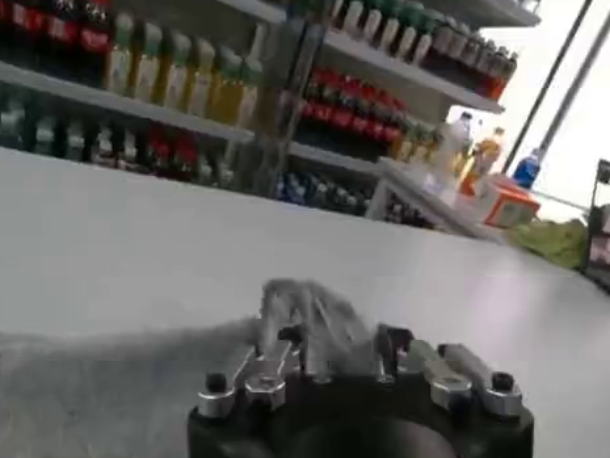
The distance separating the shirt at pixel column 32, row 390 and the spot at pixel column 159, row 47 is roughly 1148 mm.
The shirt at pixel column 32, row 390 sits 229 mm from the camera.
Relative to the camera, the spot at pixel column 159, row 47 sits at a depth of 1189 mm.
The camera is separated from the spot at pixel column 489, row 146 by 1280 mm.
